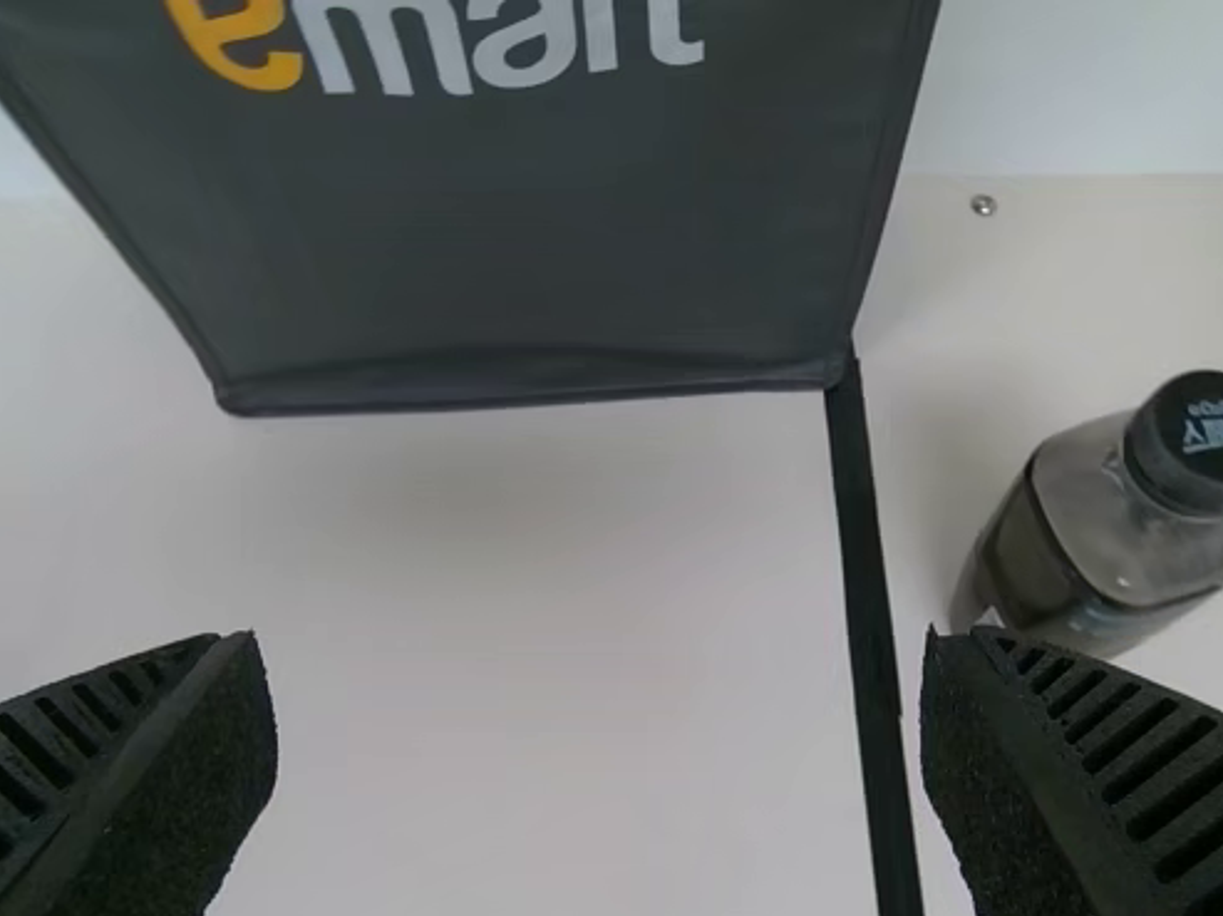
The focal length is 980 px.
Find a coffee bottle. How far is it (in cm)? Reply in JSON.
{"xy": [1125, 517], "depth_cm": 29.3}
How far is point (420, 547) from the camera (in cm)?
43.3
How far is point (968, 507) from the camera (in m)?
0.443
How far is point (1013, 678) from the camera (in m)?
0.102
